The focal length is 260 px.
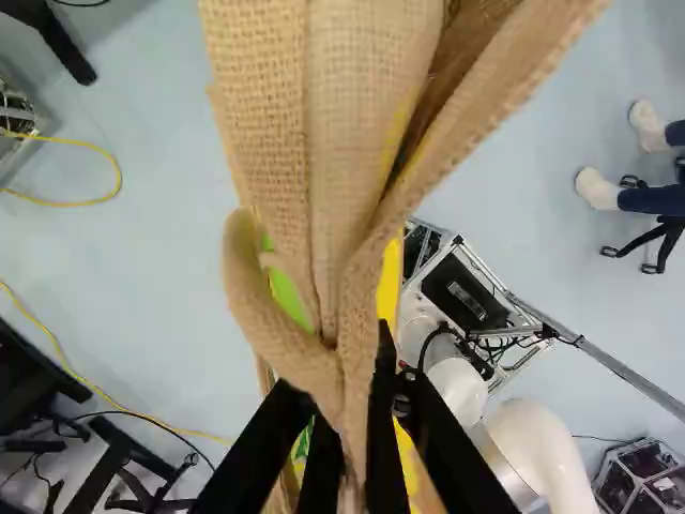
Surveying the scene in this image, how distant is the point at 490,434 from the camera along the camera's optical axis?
1.299 ft

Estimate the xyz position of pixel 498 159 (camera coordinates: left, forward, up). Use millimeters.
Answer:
(-660, 1163, 491)

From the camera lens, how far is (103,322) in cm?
115.2

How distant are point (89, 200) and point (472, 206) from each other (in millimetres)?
1632

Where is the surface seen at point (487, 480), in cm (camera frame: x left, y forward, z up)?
(-4.4, 8.2, -7.0)

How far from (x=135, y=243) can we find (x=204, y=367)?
2.215ft

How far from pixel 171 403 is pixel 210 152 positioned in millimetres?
1281

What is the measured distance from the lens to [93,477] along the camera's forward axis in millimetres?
1107

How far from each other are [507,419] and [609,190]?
4.482 ft

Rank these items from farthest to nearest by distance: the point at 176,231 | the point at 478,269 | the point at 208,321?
the point at 208,321 → the point at 176,231 → the point at 478,269

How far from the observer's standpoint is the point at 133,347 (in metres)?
1.210

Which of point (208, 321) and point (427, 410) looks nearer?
point (427, 410)

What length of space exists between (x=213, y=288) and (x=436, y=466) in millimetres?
1271

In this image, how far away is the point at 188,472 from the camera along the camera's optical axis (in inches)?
59.42

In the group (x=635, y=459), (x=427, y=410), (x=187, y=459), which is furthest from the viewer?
(x=635, y=459)

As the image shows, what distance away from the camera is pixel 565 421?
1798 millimetres

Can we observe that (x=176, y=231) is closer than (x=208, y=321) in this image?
Yes

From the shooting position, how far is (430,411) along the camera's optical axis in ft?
0.349

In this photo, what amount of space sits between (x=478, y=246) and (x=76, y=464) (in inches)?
99.01

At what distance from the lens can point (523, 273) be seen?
1.364 metres

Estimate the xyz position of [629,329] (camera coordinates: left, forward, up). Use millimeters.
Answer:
(-1763, 1591, -397)

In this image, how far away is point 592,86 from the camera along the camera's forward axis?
1117 mm

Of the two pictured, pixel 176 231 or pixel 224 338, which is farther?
pixel 224 338
